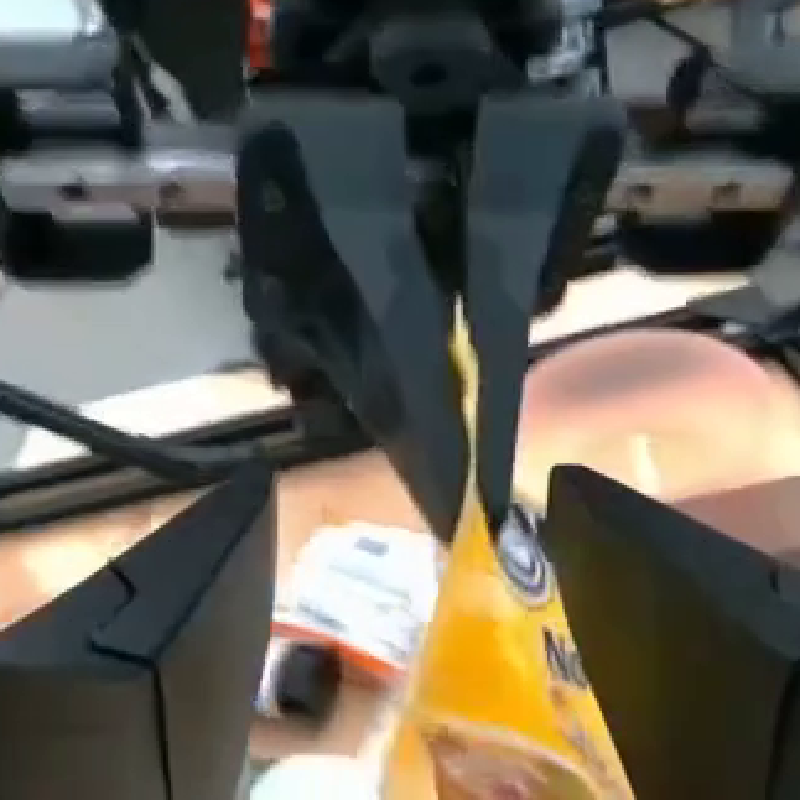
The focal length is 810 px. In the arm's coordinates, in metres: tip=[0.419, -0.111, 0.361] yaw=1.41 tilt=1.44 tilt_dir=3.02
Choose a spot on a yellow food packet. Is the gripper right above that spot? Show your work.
Yellow food packet: at (504, 734)
Spot straight below the gripper: (431, 569)
Offset right in the picture ≈ 0.005 m
Offset up in the picture ≈ -0.016 m
Picture right, in the arm's axes = (cos(yaw), sin(yaw)) = (cos(1.41), sin(1.41)) = (0.160, 0.987)
Picture up, in the arm's axes = (-sin(yaw), cos(yaw)) = (-0.987, 0.160)
Move = offset right · picture right + offset up · picture up = 0.005 · (0.160, 0.987) + (-0.016) · (-0.987, 0.160) = (0.017, 0.002) m
Target = tip + move = (0.419, -0.111) + (0.017, 0.002) = (0.436, -0.109) m
Length of the move = √(0.017² + 0.002²) = 0.017 m
Lined up (within 0.02 m)? 0.017 < 0.02, so yes
